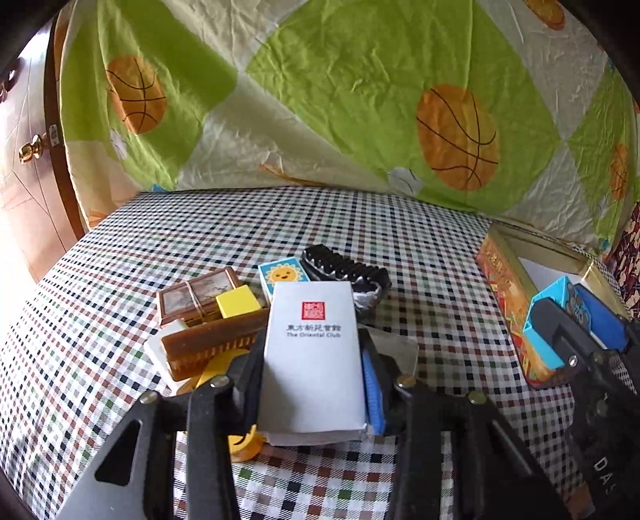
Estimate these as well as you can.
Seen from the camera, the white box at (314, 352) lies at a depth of 97 millimetres.
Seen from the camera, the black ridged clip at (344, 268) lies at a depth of 169 millimetres.
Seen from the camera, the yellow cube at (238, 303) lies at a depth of 159 millimetres.
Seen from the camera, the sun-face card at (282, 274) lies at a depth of 179 millimetres.
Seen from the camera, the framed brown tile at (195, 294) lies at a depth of 178 millimetres.
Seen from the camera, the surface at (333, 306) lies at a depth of 114 millimetres.
